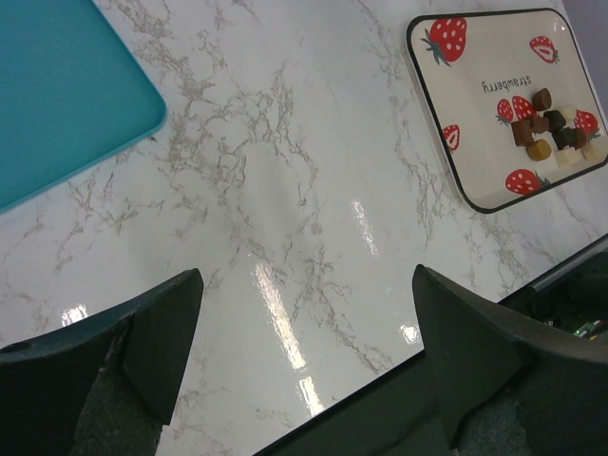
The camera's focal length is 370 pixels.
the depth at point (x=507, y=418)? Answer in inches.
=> Close to 3.1 inches.
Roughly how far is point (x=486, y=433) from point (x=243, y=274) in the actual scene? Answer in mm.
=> Roughly 281 millimetres in a straight line.
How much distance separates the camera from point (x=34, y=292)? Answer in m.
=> The depth is 0.282 metres.
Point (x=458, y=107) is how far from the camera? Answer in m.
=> 0.488 metres or so.
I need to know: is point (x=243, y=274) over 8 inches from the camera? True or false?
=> true
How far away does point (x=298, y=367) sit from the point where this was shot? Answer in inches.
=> That's 14.0 inches.
